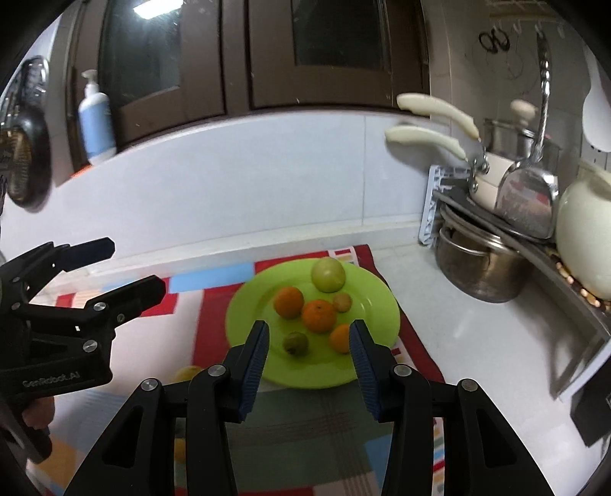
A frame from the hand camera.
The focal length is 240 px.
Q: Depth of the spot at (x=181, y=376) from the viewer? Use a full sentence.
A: The estimated depth of the spot at (x=181, y=376) from the camera is 18.5 cm.
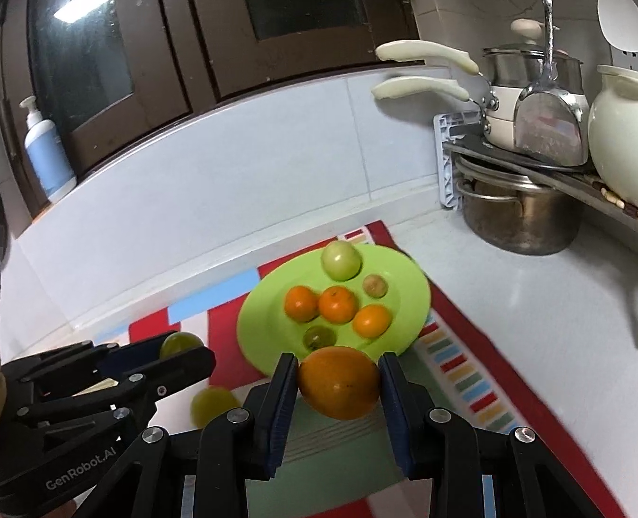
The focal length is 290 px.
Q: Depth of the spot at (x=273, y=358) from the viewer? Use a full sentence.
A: The estimated depth of the spot at (x=273, y=358) from the camera is 27.8 cm.
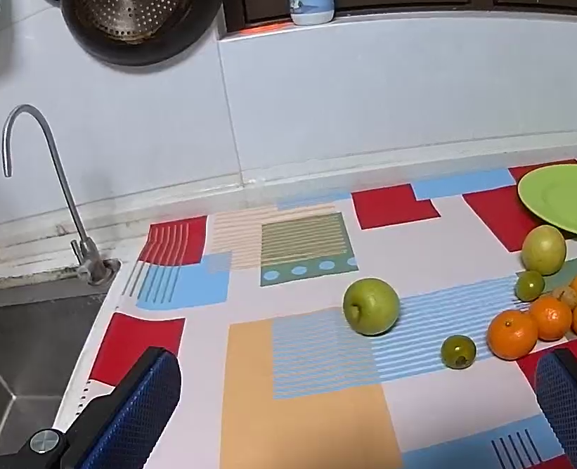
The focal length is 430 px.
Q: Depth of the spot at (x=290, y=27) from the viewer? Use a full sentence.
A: The estimated depth of the spot at (x=290, y=27) from the camera is 52.3 cm.
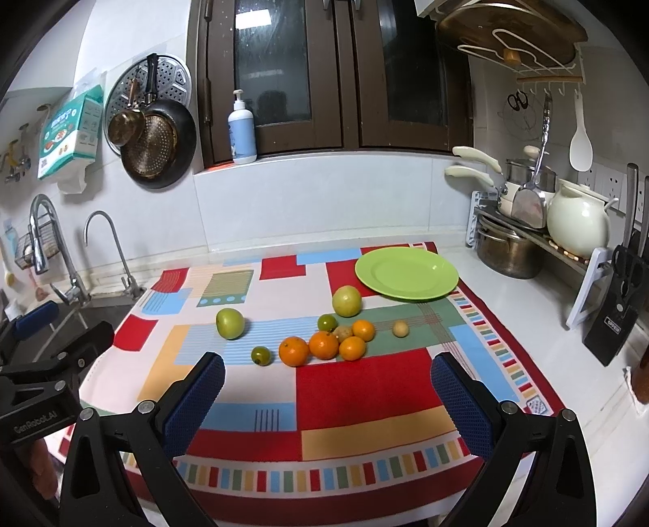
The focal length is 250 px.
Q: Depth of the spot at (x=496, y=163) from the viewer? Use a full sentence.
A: The estimated depth of the spot at (x=496, y=163) from the camera is 44.7 cm.
